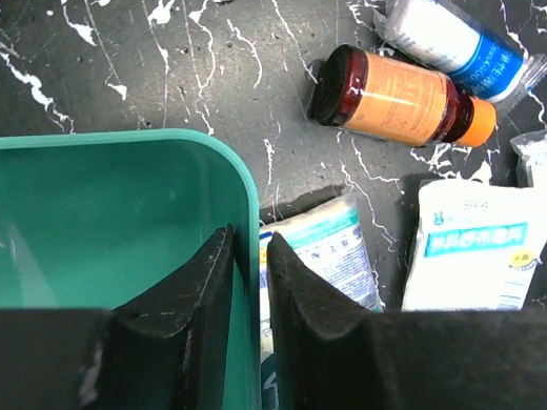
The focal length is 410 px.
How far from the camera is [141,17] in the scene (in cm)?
21.3

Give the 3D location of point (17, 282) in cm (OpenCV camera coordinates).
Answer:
(-12.5, 3.8, 19.6)

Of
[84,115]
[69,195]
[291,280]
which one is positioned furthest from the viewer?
[84,115]

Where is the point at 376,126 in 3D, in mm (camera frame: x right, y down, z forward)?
(54, -42, 220)

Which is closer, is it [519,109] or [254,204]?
[254,204]

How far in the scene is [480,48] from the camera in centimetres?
23.3

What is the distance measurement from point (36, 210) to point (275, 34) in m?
0.157

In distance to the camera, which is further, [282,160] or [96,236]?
[282,160]

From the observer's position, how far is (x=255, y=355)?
125 millimetres

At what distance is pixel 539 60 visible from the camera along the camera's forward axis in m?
0.257

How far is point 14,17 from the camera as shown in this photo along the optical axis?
0.198 meters

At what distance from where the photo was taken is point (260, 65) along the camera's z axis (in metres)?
0.234

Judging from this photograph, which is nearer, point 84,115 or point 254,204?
point 254,204

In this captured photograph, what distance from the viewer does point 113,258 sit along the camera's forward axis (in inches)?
7.88

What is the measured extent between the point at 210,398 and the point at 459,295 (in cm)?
23.9

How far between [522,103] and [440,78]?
10.0 centimetres

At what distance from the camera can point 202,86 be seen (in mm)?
228

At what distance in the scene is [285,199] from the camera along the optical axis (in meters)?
0.253

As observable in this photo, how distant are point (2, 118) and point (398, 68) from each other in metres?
0.207

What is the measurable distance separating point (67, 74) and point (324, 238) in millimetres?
166

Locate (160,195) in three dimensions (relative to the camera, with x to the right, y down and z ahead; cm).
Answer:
(-5.4, -0.5, 19.5)

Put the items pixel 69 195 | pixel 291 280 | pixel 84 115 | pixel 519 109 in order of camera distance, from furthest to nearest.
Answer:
pixel 519 109, pixel 84 115, pixel 69 195, pixel 291 280

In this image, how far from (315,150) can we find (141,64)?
0.365 feet
